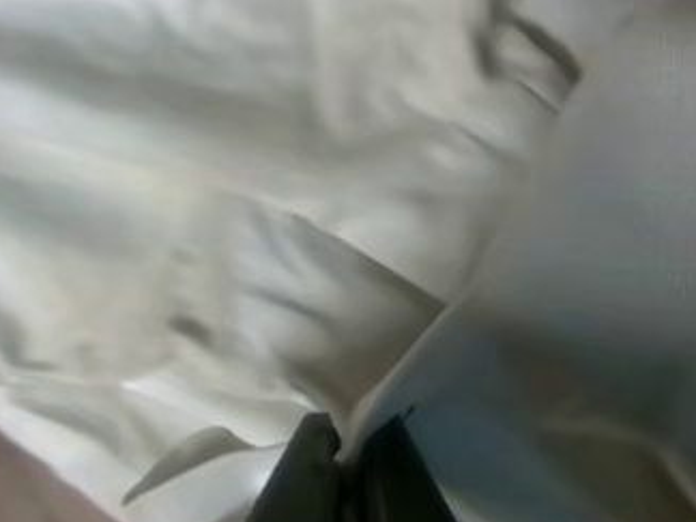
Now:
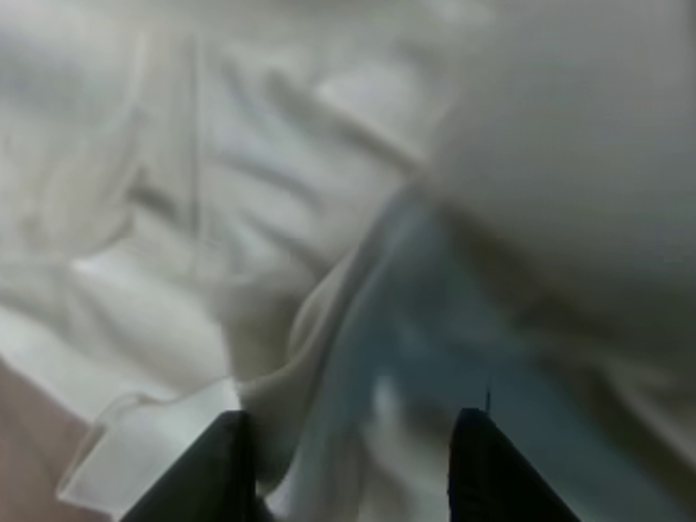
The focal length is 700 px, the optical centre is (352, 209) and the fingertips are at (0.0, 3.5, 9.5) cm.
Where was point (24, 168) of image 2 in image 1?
[78, 301]
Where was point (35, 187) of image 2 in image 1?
[88, 318]
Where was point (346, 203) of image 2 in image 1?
[359, 327]
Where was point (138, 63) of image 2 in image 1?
[178, 210]
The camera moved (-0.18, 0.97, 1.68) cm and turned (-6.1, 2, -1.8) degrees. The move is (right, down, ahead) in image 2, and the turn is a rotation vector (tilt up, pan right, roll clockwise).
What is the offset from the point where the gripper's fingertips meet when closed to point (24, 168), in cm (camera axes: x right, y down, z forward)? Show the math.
Match in image 1: (78, 301)
Lens distortion: small
With the camera's turn undone = (78, 301) rotated by (6.1, -2, 1.8) degrees = (50, 218)
Parallax in y = 218 − 168 = 50 px
Pixels from centre = 218 − 209 = 9 px
Depth = (focal length × move down − pixels from centre × move ahead) ÷ parallax = (700 × 0.97 − 9 × 1.68) ÷ 50 = (679 − 15.12) ÷ 50 = 663.88 ÷ 50 = 13.3 cm
Right of the camera = (x − centre x) × depth ÷ focal length = (24 − 352) × 13.3 ÷ 700 = -6.2 cm
Down from the camera = (y − centre y) × depth ÷ focal length = (168 − 209) × 13.3 ÷ 700 = -0.8 cm
From the fingertips = (right, down, depth) − fingertips = (-6.2, -0.8, 13.3) − (0.0, 3.5, 9.5) = (-6.2, -4.3, 3.8) cm
Between the fingers? no
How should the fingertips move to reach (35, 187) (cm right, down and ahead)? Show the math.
Match in image 1: (88, 318)
Lens distortion: small
With the camera's turn undone = (88, 318) rotated by (6.1, -2, 1.8) degrees = (60, 235)
Parallax in y = 235 − 187 = 48 px
Pixels from centre = 235 − 209 = 26 px
Depth = (focal length × move down − pixels from centre × move ahead) ÷ parallax = (700 × 0.97 − 26 × 1.68) ÷ 48 = (679 − 43.68) ÷ 48 = 635.32 ÷ 48 = 13.2 cm
Right of the camera = (x − centre x) × depth ÷ focal length = (35 − 352) × 13.2 ÷ 700 = -6.0 cm
Down from the camera = (y − centre y) × depth ÷ focal length = (187 − 209) × 13.2 ÷ 700 = -0.4 cm
From the fingertips = (right, down, depth) − fingertips = (-6.0, -0.4, 13.2) − (0.0, 3.5, 9.5) = (-6.0, -3.9, 3.7) cm
Between the fingers? no
